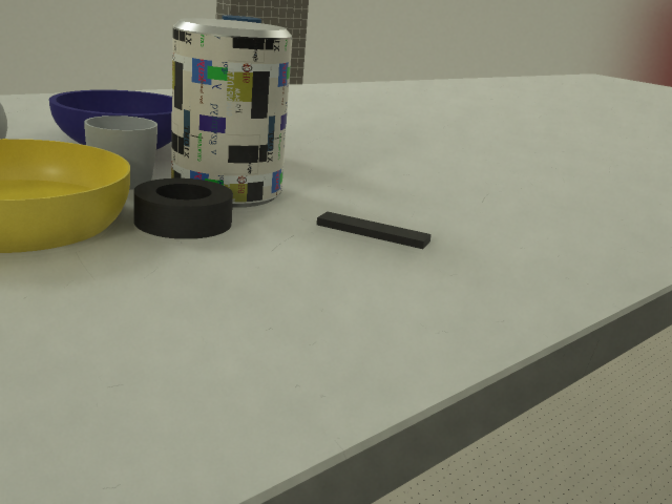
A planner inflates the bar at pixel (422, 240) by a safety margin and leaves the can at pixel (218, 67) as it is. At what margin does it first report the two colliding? 4 cm
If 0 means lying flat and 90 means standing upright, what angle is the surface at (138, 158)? 84°
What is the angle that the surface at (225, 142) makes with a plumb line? 0°
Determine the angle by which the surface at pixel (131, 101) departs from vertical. 11°
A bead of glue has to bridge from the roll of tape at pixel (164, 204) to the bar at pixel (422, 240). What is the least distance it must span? 5 cm
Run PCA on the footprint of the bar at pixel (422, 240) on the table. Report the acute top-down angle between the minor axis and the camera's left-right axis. 69°
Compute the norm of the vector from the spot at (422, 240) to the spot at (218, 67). 16 cm
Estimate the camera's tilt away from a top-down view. 69°
